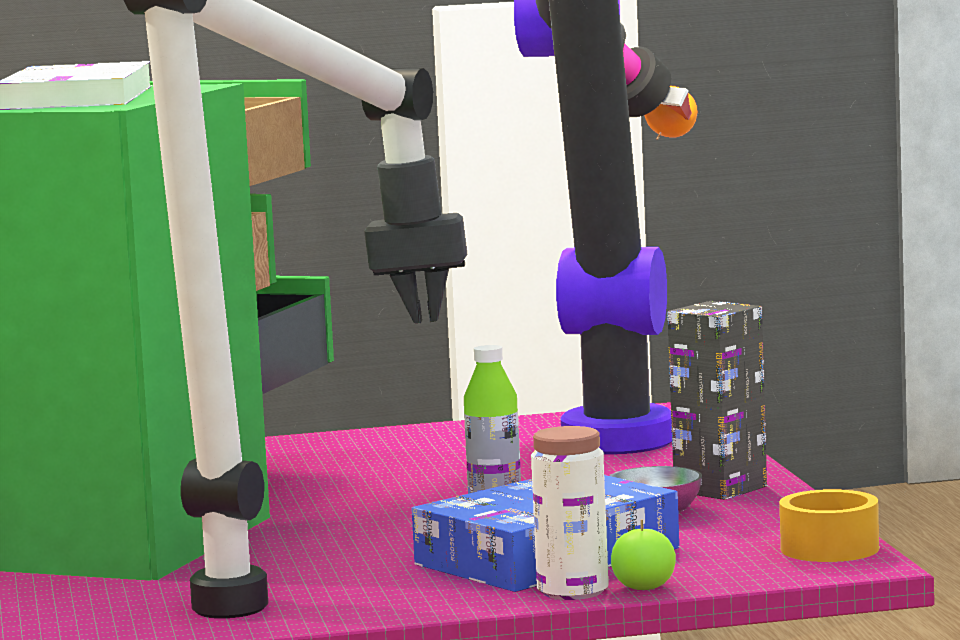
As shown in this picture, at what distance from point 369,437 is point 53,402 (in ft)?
2.169

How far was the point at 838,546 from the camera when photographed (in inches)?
107.13

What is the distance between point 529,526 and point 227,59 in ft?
8.665

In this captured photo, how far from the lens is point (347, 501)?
3.060 metres

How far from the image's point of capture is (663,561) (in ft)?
8.641

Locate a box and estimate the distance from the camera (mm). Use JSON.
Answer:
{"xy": [718, 396], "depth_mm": 2969}

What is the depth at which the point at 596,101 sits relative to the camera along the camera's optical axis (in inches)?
122.93

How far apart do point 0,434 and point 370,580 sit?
1.303 ft

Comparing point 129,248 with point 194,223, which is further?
point 129,248

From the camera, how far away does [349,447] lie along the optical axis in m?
3.324

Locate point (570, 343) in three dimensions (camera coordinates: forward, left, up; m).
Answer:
(4.412, -0.140, -0.036)

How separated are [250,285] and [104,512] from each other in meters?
0.308

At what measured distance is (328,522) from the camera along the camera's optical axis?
2972 mm

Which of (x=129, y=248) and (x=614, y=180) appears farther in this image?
(x=614, y=180)

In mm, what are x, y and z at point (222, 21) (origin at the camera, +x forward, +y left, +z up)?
(2593, 233, 271)

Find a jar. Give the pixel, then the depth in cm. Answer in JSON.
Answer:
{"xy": [569, 512], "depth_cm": 261.5}

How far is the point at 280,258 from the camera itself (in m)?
5.268

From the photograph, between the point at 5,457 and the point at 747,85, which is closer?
the point at 5,457

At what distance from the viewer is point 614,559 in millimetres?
2646
